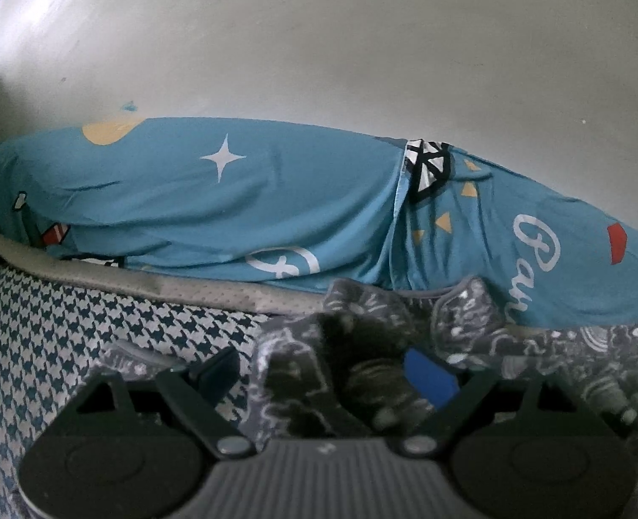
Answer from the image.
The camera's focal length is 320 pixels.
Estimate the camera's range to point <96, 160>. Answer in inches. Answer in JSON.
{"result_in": 11.8}
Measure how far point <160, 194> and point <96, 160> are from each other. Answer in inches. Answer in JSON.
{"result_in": 4.5}
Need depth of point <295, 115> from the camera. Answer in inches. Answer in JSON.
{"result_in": 13.9}
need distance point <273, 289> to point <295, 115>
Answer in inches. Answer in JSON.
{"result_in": 8.2}
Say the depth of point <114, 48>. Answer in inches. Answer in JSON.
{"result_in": 11.9}
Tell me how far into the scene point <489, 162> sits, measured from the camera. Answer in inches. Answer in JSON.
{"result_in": 12.3}
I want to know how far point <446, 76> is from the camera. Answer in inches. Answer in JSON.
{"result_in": 12.4}
